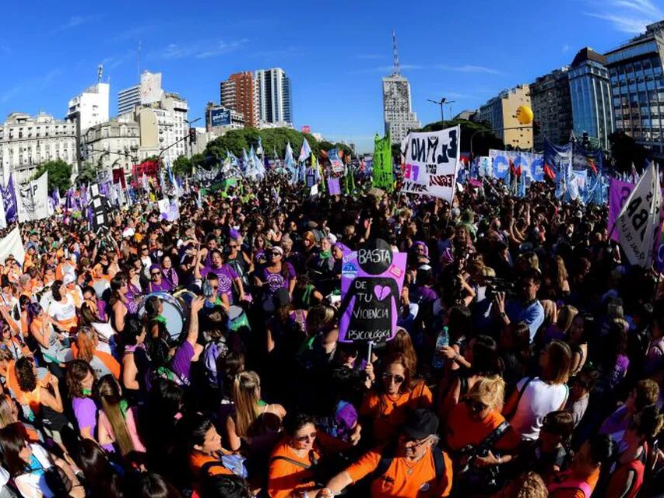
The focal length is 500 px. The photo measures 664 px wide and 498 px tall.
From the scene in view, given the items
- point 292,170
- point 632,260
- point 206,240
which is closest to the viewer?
point 632,260

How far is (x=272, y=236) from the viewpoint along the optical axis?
30.7 feet

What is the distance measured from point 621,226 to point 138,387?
6.33m

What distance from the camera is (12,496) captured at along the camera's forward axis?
3623 millimetres

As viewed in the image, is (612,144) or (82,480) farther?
(612,144)

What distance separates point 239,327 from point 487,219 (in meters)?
7.27

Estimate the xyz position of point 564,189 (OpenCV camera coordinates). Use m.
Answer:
(8.38, -2.14, 17.85)

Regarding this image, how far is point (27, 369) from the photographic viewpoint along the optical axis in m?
4.50

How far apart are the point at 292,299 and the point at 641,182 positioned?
4.73 meters

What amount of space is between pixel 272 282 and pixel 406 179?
477 cm

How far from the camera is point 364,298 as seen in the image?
427cm

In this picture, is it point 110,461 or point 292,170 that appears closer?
point 110,461

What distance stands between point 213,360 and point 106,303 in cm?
372

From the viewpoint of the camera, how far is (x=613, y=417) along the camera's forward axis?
11.6ft

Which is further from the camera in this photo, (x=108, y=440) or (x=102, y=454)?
(x=108, y=440)

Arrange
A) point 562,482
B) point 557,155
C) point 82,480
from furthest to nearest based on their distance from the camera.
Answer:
point 557,155
point 82,480
point 562,482

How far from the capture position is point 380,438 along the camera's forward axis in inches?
140

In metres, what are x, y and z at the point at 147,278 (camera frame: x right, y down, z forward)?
(-3.03, 0.48, 8.13)

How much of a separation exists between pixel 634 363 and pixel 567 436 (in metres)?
1.92

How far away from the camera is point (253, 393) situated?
352 cm

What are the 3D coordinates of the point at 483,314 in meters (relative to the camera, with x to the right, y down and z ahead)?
(1.64, 0.71, 5.34)

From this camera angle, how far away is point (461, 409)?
11.2ft

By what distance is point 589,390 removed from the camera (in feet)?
12.0
